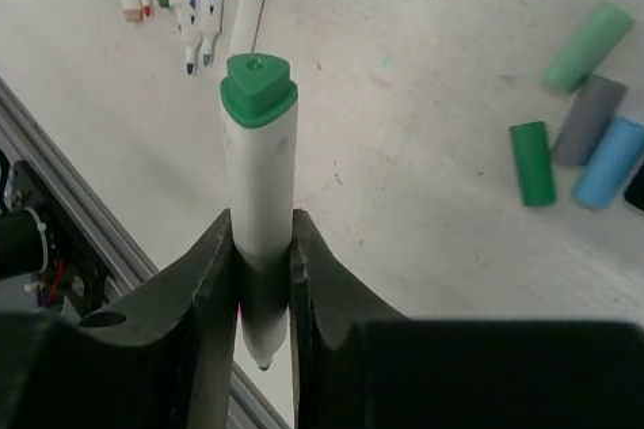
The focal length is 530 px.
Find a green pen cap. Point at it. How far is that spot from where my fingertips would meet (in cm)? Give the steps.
Where the fingertips would meet: at (266, 222), depth ~ 14.9 cm
Green pen cap: at (606, 25), depth ~ 17.0 cm
Ahead = object depth - fingertip depth = 17.0 - 14.9 = 2.1 cm
Right of the fingertips ~ 10.9 cm
Down from the fingertips ~ -6.1 cm
Total distance = sqrt(ahead**2 + right**2 + down**2) = sqrt(2.1**2 + 10.9**2 + (-6.1)**2) = 12.7 cm
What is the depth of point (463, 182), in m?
0.22
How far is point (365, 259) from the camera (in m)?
0.26
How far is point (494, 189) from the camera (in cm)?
21.2
